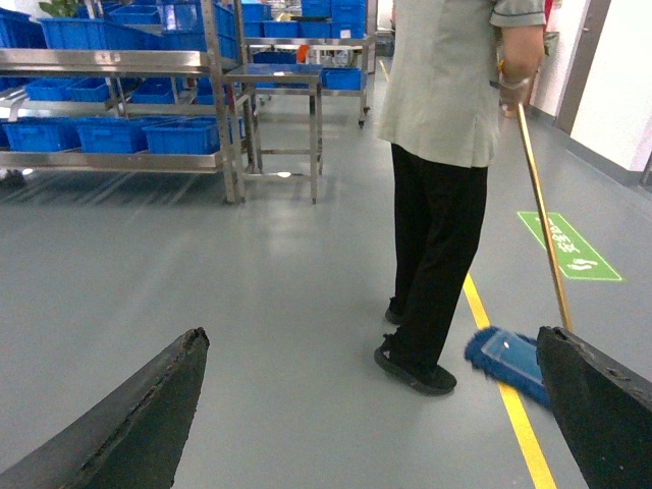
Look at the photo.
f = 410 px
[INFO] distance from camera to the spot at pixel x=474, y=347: 149.8cm
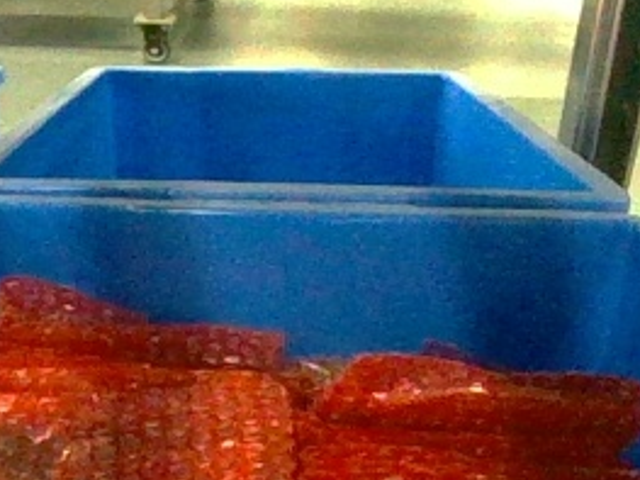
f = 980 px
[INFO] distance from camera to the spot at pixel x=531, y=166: 65.5cm
